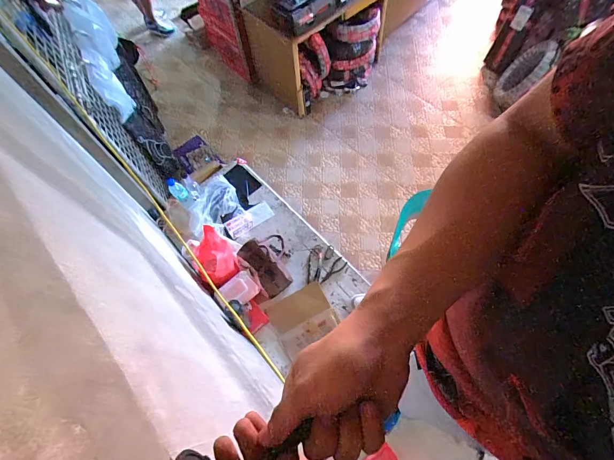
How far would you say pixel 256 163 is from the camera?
91.26 inches

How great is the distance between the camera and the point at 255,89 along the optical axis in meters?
2.327

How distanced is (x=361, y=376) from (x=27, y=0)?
65.29 inches

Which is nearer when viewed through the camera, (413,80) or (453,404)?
(453,404)

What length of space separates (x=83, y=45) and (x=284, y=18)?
0.988 m

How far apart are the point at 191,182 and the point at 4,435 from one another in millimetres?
1376

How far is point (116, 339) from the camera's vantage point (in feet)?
0.988

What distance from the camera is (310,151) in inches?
92.22

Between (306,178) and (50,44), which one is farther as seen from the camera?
(306,178)

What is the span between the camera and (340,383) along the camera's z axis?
0.801 ft

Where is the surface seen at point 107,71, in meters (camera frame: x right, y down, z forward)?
(-0.907, -0.720, 1.528)

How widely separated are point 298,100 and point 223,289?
5.428 ft

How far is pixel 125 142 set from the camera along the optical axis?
1677mm

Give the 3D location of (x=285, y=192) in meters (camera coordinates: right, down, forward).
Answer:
(-0.144, -0.248, 2.242)

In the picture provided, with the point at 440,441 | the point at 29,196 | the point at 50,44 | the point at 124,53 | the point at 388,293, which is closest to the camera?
the point at 388,293

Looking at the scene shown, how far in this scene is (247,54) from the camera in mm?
2025

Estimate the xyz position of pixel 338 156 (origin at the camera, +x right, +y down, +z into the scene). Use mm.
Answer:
(217, -501, 2294)

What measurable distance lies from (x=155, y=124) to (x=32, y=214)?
1717 millimetres

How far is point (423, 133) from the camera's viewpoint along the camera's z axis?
7.967 ft

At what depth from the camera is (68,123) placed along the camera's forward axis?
3.467 feet

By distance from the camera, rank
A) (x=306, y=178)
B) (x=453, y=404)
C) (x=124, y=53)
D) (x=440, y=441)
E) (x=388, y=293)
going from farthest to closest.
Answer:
(x=306, y=178) → (x=124, y=53) → (x=440, y=441) → (x=453, y=404) → (x=388, y=293)

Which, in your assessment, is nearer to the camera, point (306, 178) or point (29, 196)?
point (29, 196)

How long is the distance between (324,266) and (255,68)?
1.453 meters
